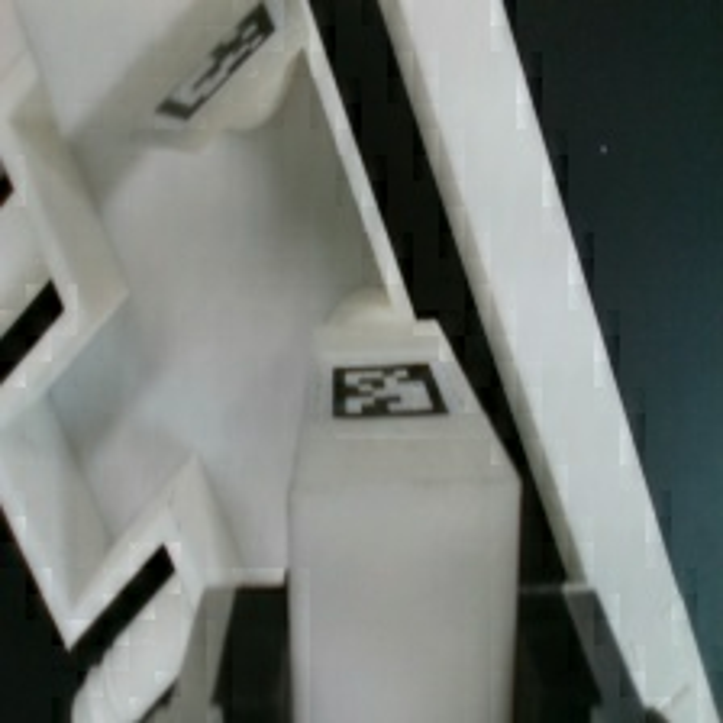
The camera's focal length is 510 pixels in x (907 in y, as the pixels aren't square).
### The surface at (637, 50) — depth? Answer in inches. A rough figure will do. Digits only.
6

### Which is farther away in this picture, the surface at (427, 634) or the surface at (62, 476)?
surface at (62, 476)

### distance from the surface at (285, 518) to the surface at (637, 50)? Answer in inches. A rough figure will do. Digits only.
5

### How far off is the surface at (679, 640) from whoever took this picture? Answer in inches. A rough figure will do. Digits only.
5

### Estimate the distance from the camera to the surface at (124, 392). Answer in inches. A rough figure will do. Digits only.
6

